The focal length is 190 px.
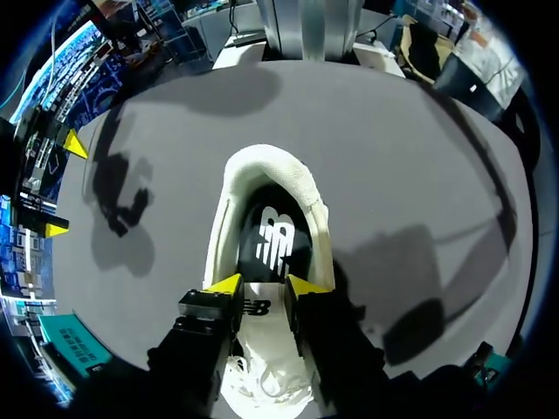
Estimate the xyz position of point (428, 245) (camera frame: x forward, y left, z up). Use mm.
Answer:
(165, -192, -45)

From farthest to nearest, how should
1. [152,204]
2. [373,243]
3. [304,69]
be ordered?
[304,69] > [152,204] > [373,243]

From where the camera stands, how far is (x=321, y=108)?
0.728ft

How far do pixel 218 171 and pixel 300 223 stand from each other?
0.452 feet

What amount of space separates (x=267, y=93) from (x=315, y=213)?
0.744 feet

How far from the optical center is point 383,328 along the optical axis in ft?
0.50

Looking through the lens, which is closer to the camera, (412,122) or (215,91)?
(412,122)

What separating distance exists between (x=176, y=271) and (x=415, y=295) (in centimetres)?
29.5

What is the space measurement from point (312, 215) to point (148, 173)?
0.860ft

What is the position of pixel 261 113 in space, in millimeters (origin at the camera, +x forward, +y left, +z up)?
(231, 16, 133)

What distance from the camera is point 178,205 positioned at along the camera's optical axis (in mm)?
217

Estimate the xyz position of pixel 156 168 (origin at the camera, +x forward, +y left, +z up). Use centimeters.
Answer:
(23.6, 17.7, 6.2)

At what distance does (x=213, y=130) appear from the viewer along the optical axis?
0.773ft

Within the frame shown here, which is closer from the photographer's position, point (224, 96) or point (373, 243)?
point (373, 243)

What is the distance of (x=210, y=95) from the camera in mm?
255

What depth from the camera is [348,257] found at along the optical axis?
0.18 meters

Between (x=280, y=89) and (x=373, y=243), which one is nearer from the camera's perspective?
(x=373, y=243)

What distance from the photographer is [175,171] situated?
22.9 centimetres

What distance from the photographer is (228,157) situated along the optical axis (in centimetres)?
22.2

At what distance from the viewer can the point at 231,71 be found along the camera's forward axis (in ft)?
0.87

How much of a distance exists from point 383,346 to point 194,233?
0.27 m

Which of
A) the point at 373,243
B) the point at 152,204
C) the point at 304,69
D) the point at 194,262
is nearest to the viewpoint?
the point at 373,243

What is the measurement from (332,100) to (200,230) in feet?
0.82
